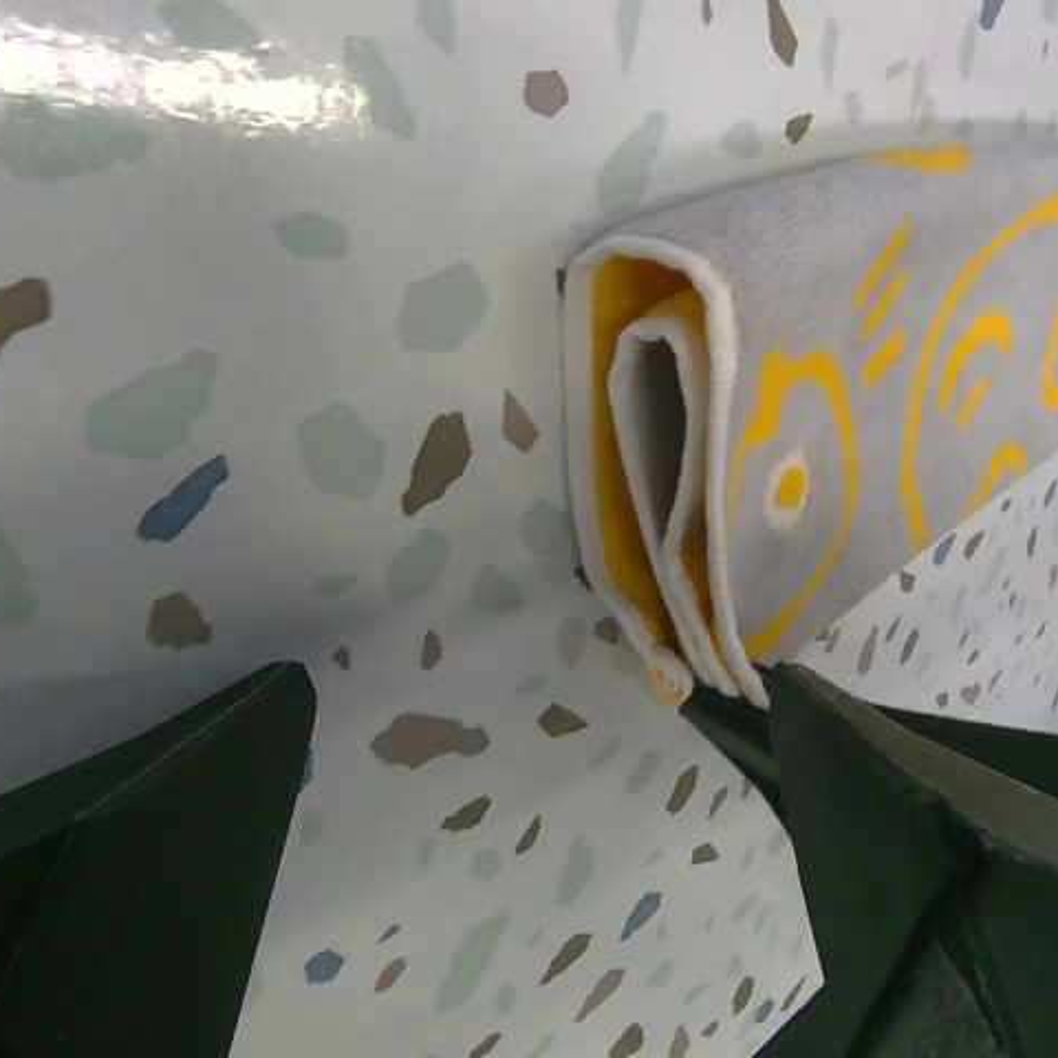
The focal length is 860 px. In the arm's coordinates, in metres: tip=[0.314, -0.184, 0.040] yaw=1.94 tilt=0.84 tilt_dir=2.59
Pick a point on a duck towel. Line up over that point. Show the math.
Duck towel: at (816, 362)
Spot straight below the gripper: (432, 615)
Offset right in the picture ≈ 0.094 m
Offset up in the picture ≈ 0.042 m
Picture right, in the arm's axes = (cos(yaw), sin(yaw)) = (cos(1.94), sin(1.94)) = (-0.361, 0.933)
Picture up, in the arm's axes = (-sin(yaw), cos(yaw)) = (-0.933, -0.361)
Move = offset right * picture right + offset up * picture up = 0.094 * (-0.361, 0.933) + 0.042 * (-0.933, -0.361) = (-0.073, 0.073) m
New position = tip + move = (0.314, -0.184) + (-0.073, 0.073) = (0.241, -0.111) m
Distance to move = sqrt((-0.073)^2 + 0.073^2) = 0.103 m
Lined up to begin with (within 0.02 m)? 0.103 >= 0.02, so no
